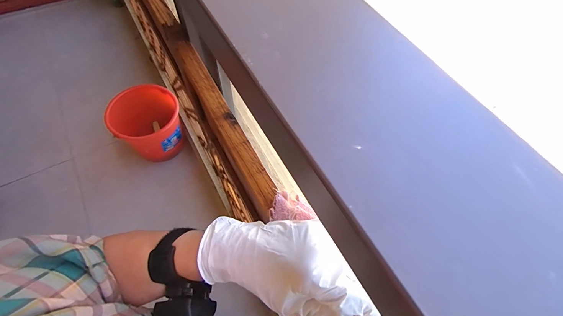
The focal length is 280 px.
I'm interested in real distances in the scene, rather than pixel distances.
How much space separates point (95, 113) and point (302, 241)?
186.1 cm

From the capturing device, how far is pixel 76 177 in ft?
4.85

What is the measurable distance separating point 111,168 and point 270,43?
106.2cm

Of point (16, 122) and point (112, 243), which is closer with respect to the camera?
point (112, 243)

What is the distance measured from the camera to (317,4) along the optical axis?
3.870 ft

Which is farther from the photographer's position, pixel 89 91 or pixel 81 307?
pixel 89 91

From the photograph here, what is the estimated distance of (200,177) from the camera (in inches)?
60.48

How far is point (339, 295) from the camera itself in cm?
21.5

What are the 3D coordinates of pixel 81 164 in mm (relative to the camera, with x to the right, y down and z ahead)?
(-1088, 36, 1506)

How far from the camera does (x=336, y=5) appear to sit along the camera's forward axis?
3.864 ft

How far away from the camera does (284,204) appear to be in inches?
11.53

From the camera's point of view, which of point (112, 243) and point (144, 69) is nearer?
point (112, 243)

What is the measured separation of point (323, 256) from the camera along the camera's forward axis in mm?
226

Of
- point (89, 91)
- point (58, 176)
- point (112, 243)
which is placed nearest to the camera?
point (112, 243)

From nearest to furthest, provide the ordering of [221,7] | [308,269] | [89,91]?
[308,269] → [221,7] → [89,91]

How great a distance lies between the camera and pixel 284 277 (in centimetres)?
21.6

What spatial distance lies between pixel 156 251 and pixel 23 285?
0.10 metres

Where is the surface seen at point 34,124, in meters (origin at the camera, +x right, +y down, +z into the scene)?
(-1.438, -0.193, 1.609)

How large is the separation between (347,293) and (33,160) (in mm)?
1912

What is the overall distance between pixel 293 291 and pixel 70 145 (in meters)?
1.82

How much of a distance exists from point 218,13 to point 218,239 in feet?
3.81

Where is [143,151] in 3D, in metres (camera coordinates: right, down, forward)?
(-0.676, -0.033, 1.350)

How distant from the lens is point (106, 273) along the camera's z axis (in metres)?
0.28
